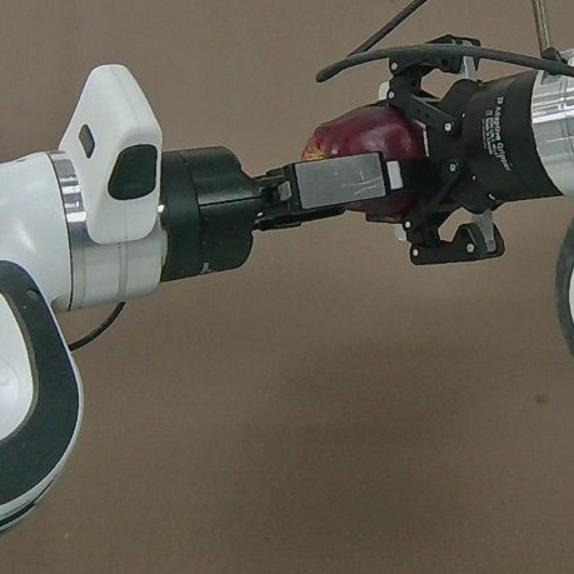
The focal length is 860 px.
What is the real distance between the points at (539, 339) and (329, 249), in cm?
23.0
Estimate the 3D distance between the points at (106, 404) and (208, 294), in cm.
14.5
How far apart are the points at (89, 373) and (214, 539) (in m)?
0.202
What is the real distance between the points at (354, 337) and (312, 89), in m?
0.259
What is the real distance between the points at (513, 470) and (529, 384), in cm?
8.5
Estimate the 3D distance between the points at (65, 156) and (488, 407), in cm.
53.4
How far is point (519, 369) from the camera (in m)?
0.855
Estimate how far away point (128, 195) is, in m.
0.441
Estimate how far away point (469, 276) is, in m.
0.864
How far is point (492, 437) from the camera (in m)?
0.847
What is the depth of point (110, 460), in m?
0.836
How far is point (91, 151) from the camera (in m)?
0.443
